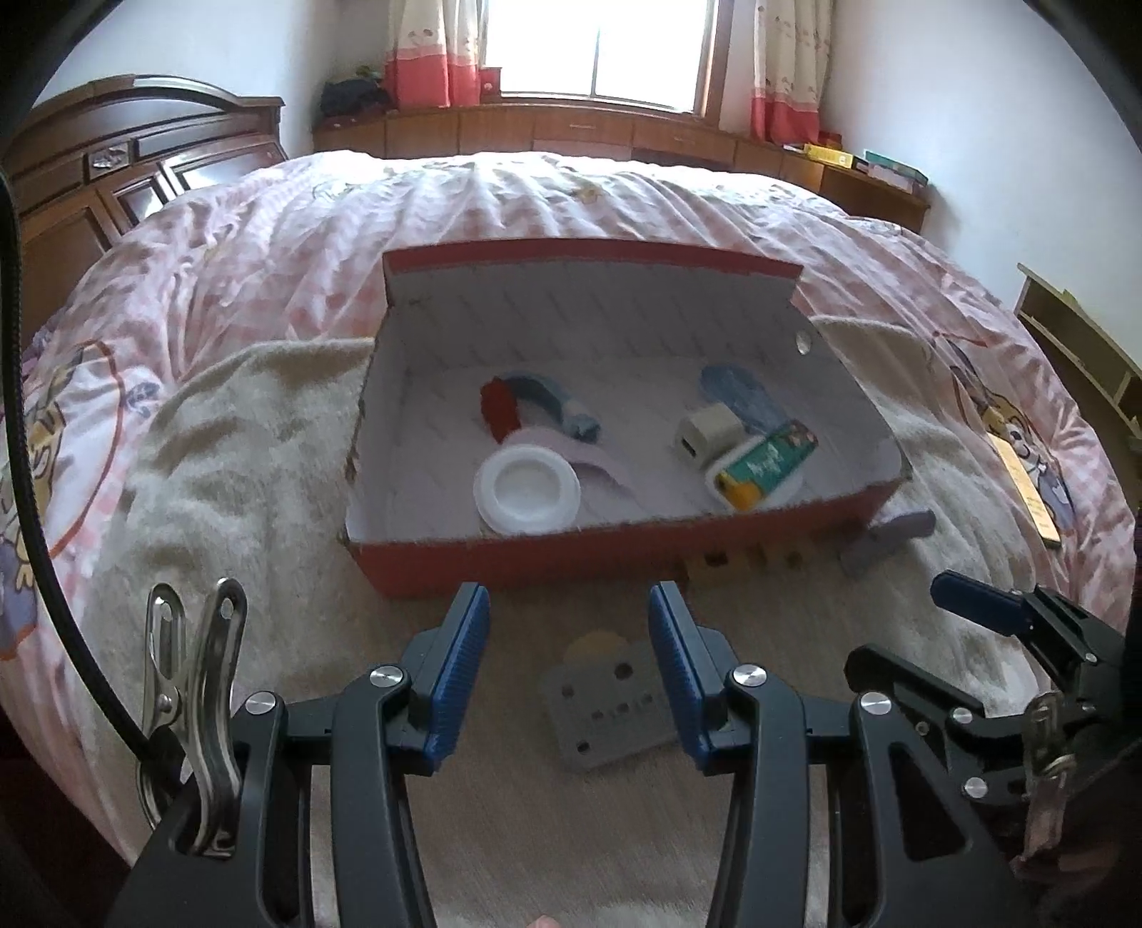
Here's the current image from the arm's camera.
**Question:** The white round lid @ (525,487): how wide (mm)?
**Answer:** ~42 mm

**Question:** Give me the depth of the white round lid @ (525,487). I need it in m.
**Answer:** ~0.171 m

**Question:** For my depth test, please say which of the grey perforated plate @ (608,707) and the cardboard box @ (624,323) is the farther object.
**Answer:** The cardboard box

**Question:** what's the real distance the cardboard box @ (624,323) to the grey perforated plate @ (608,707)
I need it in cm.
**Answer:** ~23.1 cm

